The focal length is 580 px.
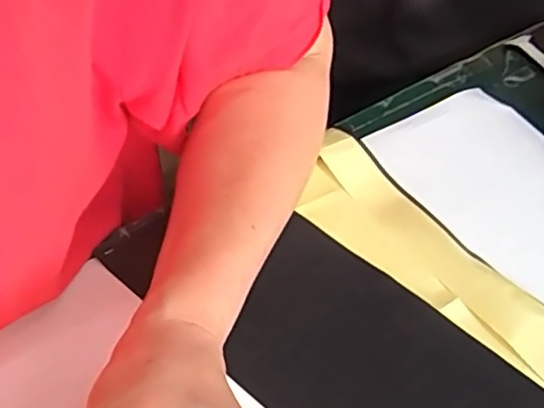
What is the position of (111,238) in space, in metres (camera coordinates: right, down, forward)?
(-0.093, 0.022, 0.328)

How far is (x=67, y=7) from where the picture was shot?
20.7 centimetres

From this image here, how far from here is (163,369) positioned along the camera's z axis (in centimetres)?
19.0

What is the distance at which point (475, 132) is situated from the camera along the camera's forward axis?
44.7 centimetres

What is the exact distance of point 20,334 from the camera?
0.927ft

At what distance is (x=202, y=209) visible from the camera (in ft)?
0.90

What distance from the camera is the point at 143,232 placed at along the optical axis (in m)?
0.34

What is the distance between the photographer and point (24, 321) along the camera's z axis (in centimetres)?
28.6

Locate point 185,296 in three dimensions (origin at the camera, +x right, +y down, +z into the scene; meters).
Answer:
(-0.035, 0.038, 0.226)

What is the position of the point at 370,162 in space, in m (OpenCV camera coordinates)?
(0.062, -0.023, 0.399)

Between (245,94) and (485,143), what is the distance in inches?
7.99

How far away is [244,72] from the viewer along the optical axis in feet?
1.09

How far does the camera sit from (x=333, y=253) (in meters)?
0.34
